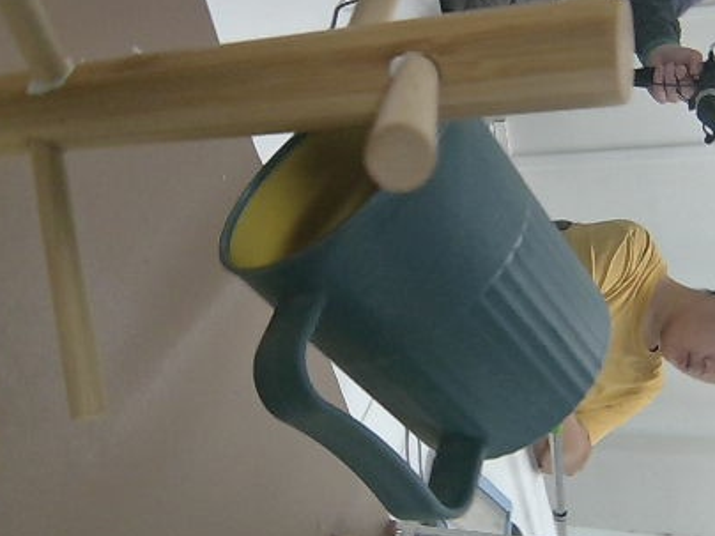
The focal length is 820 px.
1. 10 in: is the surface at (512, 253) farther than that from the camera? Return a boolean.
False
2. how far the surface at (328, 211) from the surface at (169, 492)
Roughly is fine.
Approx. 11 in.
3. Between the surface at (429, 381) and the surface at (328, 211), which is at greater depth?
The surface at (328, 211).
